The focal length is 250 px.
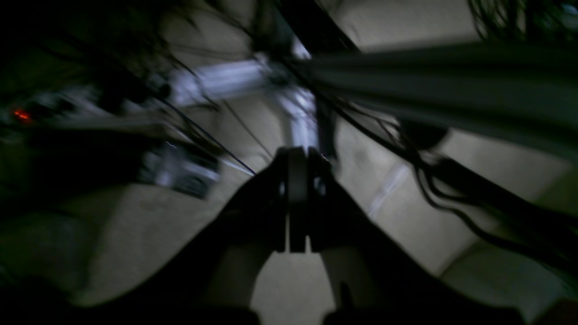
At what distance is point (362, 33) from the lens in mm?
234

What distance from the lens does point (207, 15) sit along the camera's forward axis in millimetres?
208

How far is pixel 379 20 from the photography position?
0.764 ft

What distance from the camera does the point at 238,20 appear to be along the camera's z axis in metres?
0.213

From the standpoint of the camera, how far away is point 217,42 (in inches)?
8.49

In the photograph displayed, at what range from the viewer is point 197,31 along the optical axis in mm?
210

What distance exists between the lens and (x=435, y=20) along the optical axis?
24.3 cm
